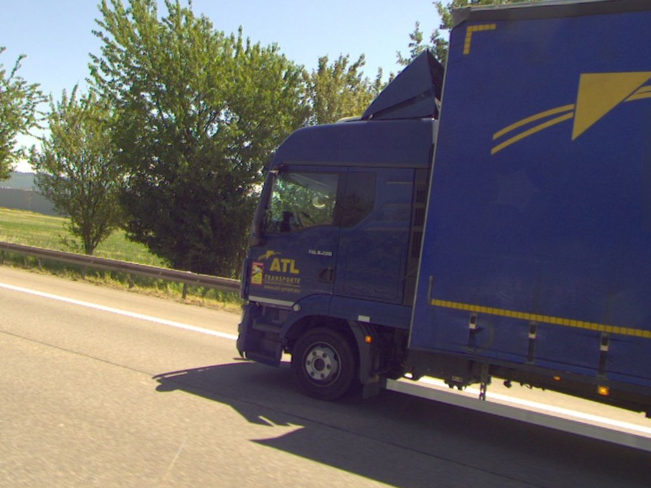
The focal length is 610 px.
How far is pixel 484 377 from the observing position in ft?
19.6

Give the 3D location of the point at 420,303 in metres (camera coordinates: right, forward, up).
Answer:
(0.93, 6.24, -0.57)

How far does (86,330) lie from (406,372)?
525cm

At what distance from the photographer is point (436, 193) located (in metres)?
6.29

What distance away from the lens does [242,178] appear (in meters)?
21.4

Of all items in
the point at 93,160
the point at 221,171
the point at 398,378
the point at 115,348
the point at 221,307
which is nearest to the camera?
the point at 398,378

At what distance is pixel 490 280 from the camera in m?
5.79

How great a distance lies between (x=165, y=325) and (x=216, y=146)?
34.3ft

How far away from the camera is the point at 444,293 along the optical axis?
6.15 meters

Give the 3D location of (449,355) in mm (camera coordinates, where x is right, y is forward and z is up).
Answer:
(1281, 6515, -1118)

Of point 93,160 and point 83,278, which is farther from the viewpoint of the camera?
point 93,160

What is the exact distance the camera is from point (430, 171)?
6359 millimetres

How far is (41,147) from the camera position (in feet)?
89.3

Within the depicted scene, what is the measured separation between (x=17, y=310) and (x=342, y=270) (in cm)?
638

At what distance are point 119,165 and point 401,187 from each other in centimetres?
1918

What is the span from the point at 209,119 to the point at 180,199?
3078 mm

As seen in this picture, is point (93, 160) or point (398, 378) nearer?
point (398, 378)

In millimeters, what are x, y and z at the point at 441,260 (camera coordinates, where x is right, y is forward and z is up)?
(1130, 6185, -157)

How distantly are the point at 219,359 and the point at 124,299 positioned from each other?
6.67 m

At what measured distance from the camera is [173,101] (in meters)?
21.7

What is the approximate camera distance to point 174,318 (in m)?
12.0

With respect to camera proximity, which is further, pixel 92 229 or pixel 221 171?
pixel 92 229

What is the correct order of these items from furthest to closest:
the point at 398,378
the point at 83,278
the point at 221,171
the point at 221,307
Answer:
the point at 221,171 → the point at 83,278 → the point at 221,307 → the point at 398,378
